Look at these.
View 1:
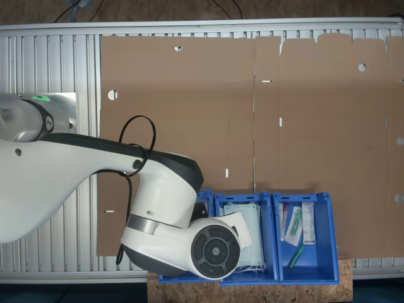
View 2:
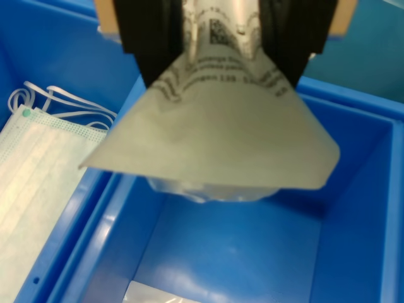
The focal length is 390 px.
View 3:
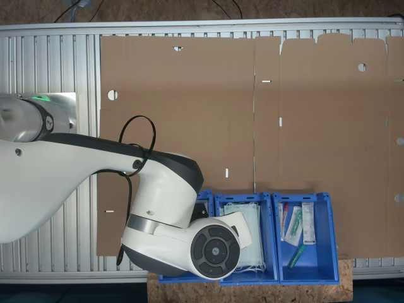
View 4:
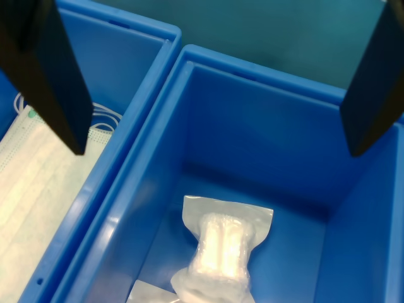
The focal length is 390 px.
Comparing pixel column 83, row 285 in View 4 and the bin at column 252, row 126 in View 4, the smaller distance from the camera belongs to pixel column 83, row 285 in View 4.
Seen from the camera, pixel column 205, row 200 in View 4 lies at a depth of 12.6 inches.
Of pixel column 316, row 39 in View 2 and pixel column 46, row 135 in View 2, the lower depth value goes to pixel column 316, row 39 in View 2.
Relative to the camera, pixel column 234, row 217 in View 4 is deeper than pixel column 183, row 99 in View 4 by 1.9 inches.
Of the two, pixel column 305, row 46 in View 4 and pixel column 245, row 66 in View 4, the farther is pixel column 305, row 46 in View 4.
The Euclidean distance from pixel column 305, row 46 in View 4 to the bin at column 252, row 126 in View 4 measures 4.6 inches.
